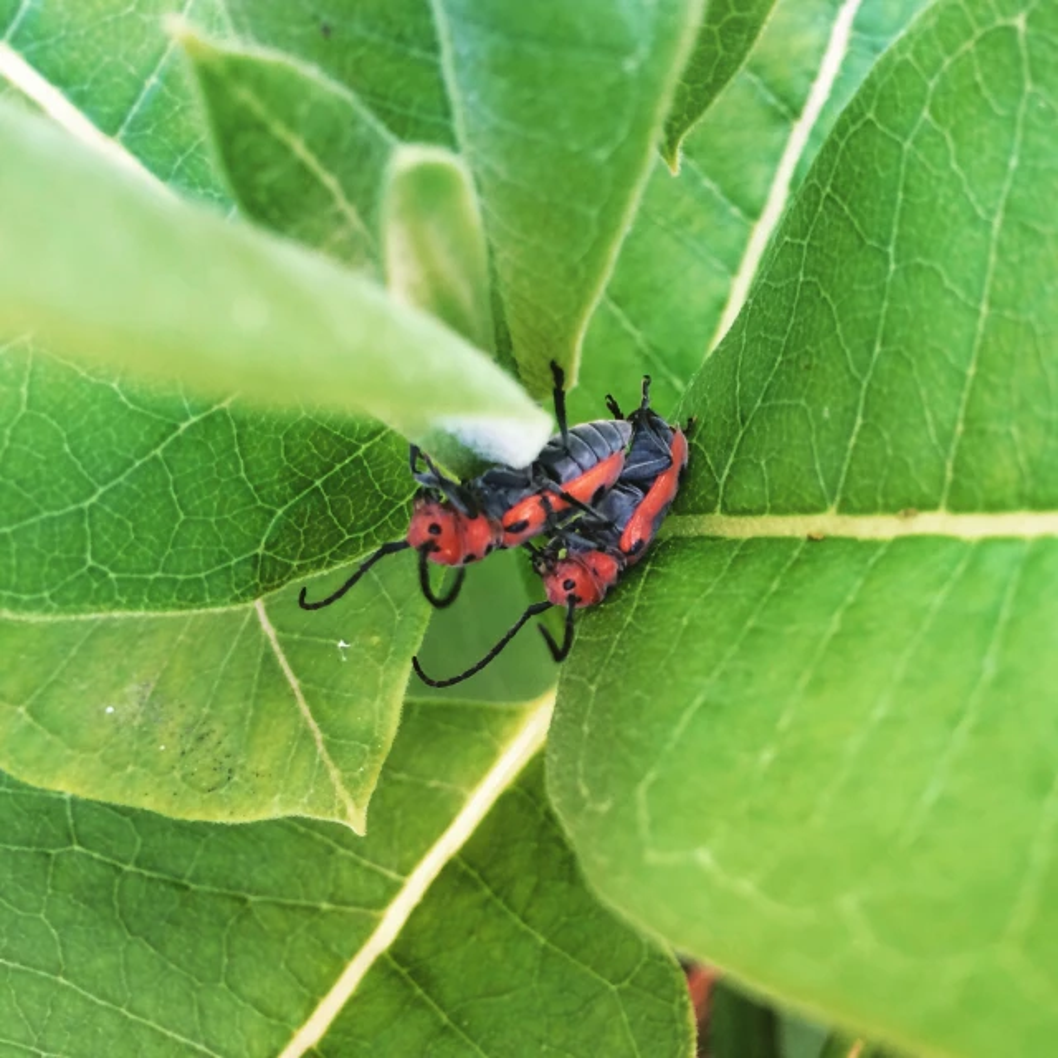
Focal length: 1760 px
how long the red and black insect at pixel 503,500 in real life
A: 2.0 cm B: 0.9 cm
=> A: 2.0 cm
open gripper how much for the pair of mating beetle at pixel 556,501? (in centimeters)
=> 1.3 cm
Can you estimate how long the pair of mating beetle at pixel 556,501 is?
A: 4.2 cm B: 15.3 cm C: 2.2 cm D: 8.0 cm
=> C: 2.2 cm
